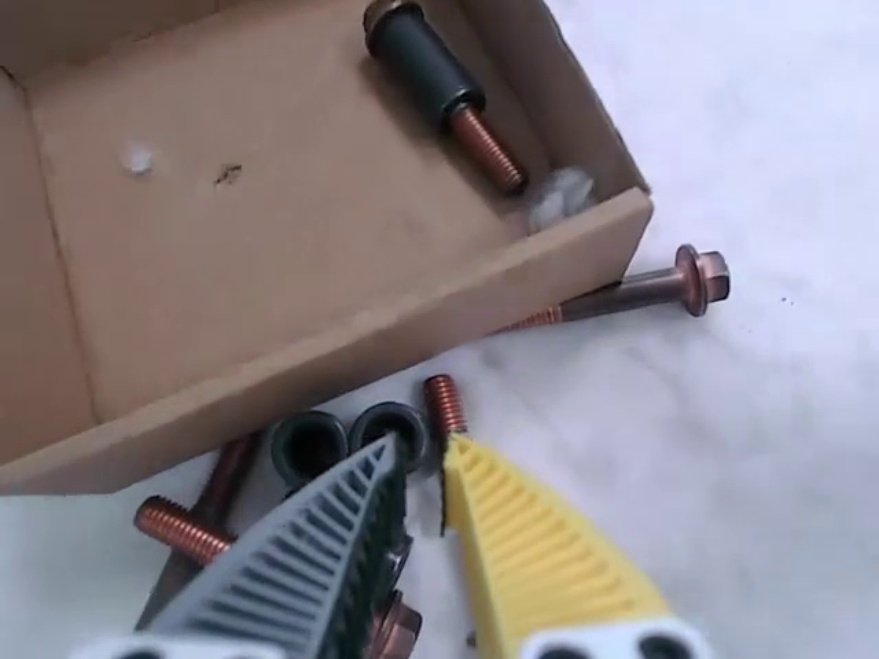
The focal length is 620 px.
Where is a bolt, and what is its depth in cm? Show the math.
Pixel: (401, 40)
Edge pixels: (425, 114), (473, 77)
Span in pixels = √((473 − 425)² + (114 − 77)²) = 61 px
Real span ≈ 1.7 cm
Depth = focal length × real span / span in pixels = 620 × 1.7 / 61 = 17.3 cm
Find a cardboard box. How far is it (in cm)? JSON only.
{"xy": [187, 302], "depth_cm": 18.0}
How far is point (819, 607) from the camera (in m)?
0.171
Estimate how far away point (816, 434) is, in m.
0.184
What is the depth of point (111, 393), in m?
0.172
